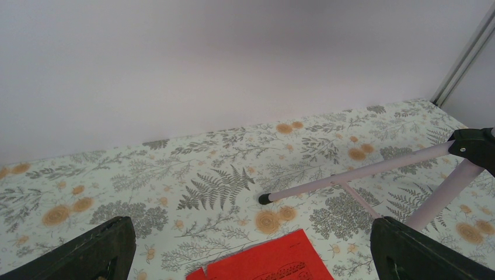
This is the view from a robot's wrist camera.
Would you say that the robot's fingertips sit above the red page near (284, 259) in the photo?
Yes.

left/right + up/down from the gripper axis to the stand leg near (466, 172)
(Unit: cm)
Right: 22.9 cm / down: 7.3 cm.

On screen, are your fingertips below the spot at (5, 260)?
No.

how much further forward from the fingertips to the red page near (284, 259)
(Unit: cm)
~20.9 cm.

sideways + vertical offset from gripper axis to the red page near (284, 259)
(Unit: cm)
Right: 5.2 cm / down: 26.7 cm.

